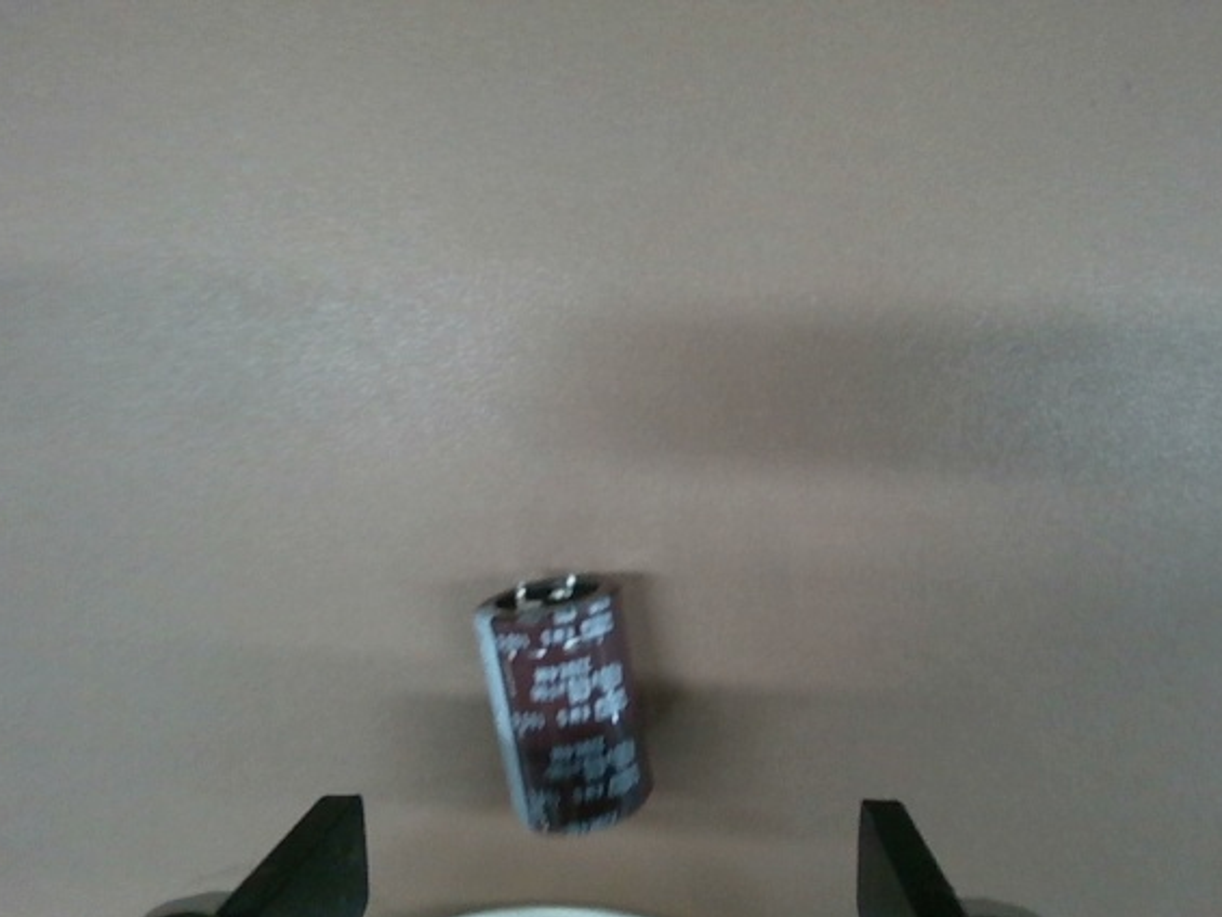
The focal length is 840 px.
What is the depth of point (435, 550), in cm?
18.4
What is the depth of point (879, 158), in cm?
16.7
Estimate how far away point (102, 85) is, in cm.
16.7
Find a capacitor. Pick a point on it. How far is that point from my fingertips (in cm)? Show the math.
Where the fingertips would meet: at (611, 845), depth: about 16.4 cm
Capacitor: at (565, 706), depth: about 16.2 cm
Forward = object depth - fingertip depth = 16.2 - 16.4 = -0.2 cm
Right of the fingertips: about -0.9 cm
Down from the fingertips: about -2.8 cm
Distance = sqrt(forward^2 + right^2 + down^2) = sqrt((-0.2)^2 + (-0.9)^2 + (-2.8)^2) = 2.9 cm
